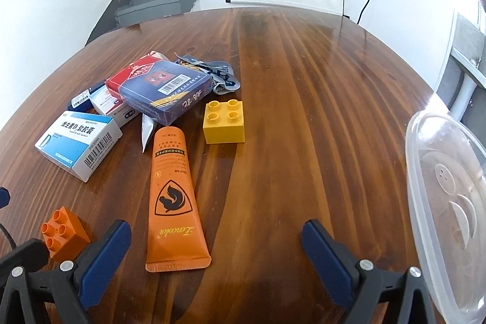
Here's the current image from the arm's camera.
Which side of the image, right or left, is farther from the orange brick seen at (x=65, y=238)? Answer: right
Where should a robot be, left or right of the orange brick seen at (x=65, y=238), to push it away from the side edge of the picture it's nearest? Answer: left
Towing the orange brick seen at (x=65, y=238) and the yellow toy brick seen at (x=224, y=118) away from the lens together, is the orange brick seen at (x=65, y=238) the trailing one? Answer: yes
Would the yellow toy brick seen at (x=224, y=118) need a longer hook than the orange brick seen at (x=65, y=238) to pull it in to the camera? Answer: yes
